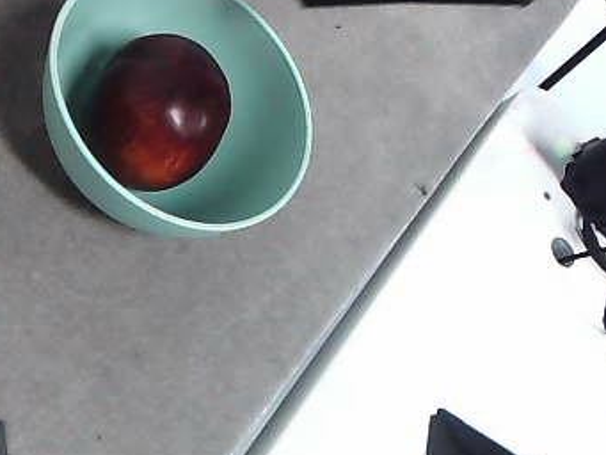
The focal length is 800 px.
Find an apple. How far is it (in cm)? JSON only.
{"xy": [160, 102], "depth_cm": 31.9}
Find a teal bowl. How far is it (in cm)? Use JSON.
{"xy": [255, 169], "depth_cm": 36.9}
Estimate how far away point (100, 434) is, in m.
0.33
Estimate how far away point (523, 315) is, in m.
0.47
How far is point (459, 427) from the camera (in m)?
0.11
